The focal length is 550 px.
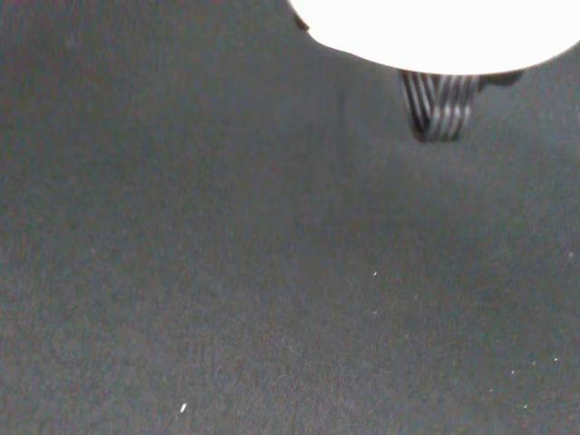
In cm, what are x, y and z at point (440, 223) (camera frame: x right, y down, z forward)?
(5.7, 0.2, 21.5)

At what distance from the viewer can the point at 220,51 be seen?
0.212 m

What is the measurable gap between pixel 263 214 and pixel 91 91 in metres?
0.079

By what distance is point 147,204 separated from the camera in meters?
0.210

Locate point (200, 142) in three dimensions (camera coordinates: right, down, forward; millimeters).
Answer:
(-35, -29, 211)

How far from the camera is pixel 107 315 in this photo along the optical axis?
0.209 m

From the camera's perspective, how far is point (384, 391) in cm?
21.3

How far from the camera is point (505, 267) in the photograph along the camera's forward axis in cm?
21.5

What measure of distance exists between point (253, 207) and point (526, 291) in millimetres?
110

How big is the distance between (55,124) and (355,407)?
0.156 meters

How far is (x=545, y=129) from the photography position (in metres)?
0.217

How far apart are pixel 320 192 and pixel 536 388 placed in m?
0.112

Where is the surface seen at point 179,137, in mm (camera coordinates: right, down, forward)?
(-43, -31, 211)

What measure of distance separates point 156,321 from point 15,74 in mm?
106

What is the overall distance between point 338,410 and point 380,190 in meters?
0.086

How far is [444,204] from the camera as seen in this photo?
0.215 meters

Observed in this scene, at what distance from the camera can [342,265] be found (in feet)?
0.698

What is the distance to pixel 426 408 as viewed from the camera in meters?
0.213
